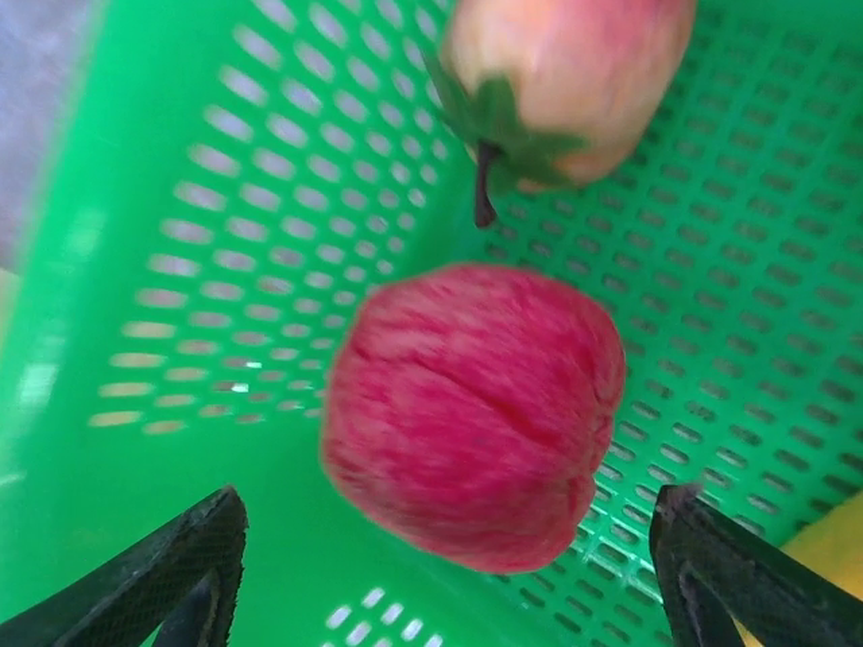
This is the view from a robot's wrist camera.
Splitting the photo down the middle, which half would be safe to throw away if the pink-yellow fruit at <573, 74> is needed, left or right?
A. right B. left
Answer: B
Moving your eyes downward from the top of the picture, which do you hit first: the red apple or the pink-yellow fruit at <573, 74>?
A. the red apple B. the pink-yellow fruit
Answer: B
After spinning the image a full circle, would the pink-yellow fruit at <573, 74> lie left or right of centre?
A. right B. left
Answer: A
